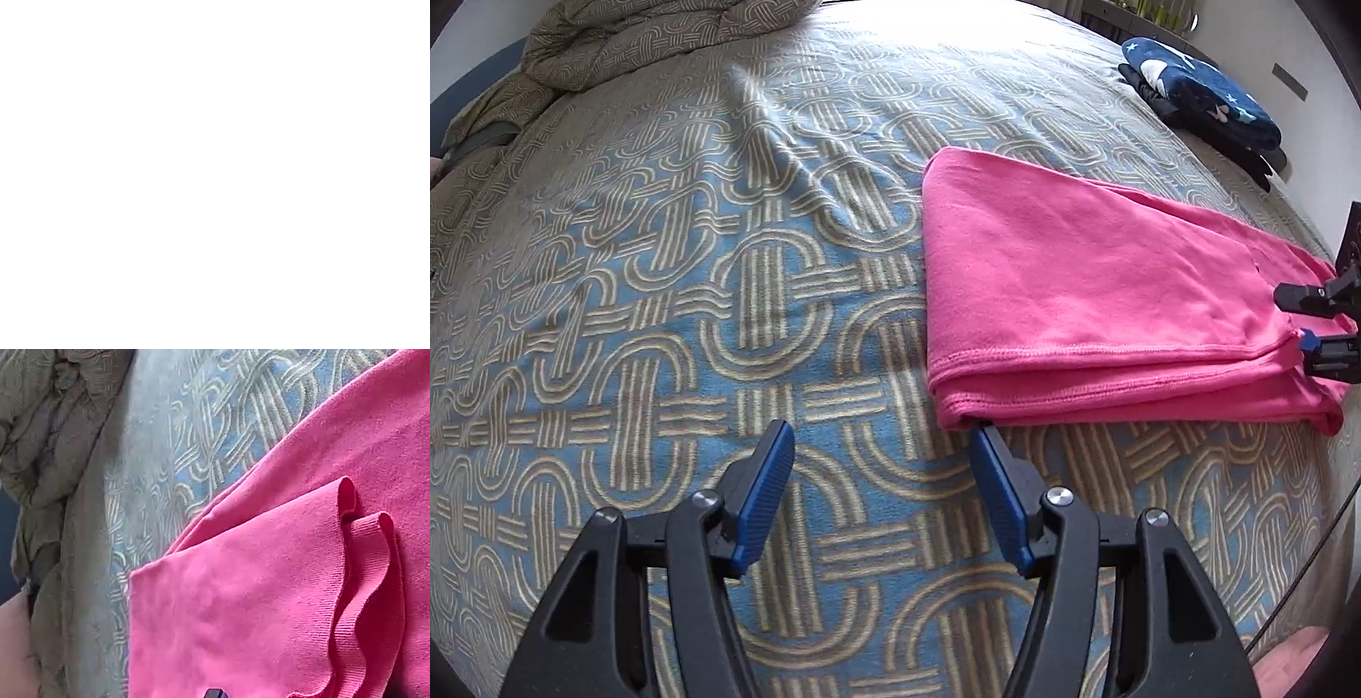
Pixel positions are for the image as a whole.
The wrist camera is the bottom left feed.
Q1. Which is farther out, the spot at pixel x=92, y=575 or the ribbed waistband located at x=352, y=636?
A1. the spot at pixel x=92, y=575

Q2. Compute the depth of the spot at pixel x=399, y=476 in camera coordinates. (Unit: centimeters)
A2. 10.7 cm

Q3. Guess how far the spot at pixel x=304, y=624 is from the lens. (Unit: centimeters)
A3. 12.0 cm

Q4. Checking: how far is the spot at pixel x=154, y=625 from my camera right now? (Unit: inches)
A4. 11.0 in

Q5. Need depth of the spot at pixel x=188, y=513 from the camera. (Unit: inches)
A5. 11.0 in

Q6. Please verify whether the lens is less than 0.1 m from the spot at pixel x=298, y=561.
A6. no

